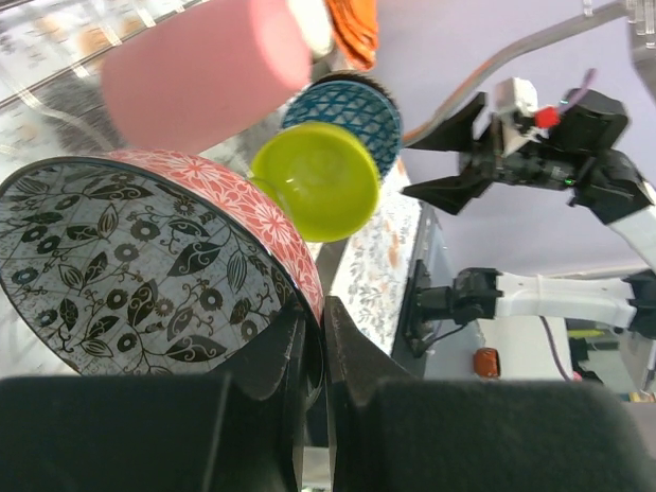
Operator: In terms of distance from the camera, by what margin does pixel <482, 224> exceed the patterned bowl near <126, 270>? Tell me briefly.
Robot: 32.3 in.
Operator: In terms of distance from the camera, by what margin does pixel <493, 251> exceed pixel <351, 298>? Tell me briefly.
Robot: 17.7 in.
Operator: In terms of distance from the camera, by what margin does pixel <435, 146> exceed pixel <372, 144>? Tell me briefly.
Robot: 6.0 in.
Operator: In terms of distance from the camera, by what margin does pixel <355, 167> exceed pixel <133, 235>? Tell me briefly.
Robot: 7.6 in.
